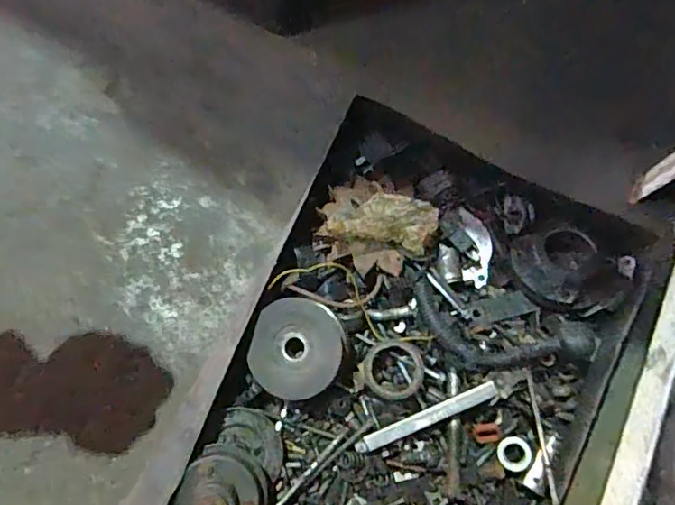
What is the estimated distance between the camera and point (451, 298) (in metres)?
0.49

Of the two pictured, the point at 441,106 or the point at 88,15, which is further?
the point at 441,106

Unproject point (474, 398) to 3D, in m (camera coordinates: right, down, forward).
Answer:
(0.111, 0.119, 0.449)

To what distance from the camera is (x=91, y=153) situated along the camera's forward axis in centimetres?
54.3

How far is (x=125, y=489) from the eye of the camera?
1.448ft

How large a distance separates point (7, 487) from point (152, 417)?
0.401 feet

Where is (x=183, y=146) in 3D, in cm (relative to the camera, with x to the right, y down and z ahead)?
(-15.6, -10.7, 55.6)

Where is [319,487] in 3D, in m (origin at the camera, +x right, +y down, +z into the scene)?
(-0.015, 0.195, 0.452)

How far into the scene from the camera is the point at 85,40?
1.960 feet

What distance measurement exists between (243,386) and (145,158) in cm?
25.2

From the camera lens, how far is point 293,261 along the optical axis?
1.522 ft

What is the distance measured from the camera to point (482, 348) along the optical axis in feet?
1.55

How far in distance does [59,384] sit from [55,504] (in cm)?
9.8

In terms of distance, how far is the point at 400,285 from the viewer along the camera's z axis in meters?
0.48

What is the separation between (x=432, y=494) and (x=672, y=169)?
384 mm

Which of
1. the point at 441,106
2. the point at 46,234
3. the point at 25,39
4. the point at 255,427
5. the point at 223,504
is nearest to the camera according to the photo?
the point at 223,504

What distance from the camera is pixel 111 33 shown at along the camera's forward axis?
0.60 meters

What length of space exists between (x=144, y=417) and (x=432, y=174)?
34.3cm

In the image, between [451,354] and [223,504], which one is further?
[451,354]

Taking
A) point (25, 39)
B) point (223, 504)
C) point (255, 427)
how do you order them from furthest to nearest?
point (25, 39) → point (255, 427) → point (223, 504)

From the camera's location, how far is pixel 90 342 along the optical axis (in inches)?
19.19

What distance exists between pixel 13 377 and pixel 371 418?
1.028ft

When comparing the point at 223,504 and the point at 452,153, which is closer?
the point at 223,504
